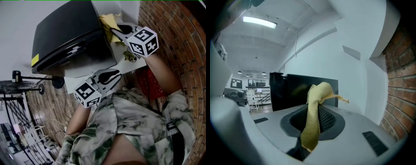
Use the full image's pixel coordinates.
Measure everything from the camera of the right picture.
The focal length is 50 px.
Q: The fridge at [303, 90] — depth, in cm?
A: 12.0 cm
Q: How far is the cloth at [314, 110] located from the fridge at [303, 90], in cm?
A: 5.3 cm
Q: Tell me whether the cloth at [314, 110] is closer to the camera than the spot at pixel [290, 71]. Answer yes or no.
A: Yes
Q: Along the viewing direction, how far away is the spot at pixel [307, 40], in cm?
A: 96.1 cm
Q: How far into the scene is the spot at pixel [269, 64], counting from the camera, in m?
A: 3.178 m
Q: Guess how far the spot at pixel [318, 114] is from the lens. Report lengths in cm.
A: 9.6 cm
